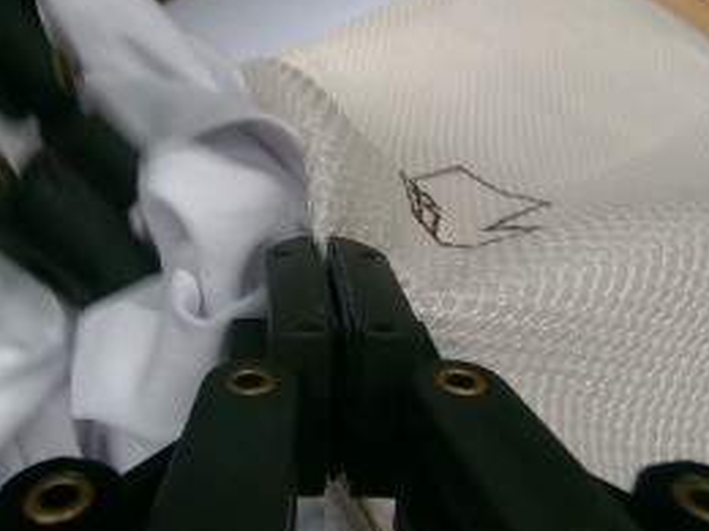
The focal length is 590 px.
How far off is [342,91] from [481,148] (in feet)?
0.223

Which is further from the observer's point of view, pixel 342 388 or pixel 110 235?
pixel 110 235

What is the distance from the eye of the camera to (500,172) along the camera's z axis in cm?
26.4

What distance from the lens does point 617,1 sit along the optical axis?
0.330m

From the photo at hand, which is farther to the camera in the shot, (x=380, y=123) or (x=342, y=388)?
(x=380, y=123)

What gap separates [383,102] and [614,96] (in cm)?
10.9

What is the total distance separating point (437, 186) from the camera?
0.253m

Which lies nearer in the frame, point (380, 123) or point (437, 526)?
point (437, 526)

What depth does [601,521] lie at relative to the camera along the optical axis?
53mm

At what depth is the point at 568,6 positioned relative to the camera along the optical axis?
12.77 inches

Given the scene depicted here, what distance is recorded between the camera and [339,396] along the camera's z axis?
8.3 cm

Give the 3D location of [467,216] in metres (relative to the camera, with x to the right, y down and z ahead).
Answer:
(0.044, -0.020, 0.245)

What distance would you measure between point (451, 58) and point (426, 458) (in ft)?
0.860

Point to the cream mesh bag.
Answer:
(620, 213)

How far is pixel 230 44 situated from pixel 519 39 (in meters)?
0.144

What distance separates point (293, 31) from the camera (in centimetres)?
29.8

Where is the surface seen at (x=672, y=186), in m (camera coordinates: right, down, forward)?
(0.131, -0.033, 0.269)

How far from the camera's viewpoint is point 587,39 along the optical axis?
1.025ft
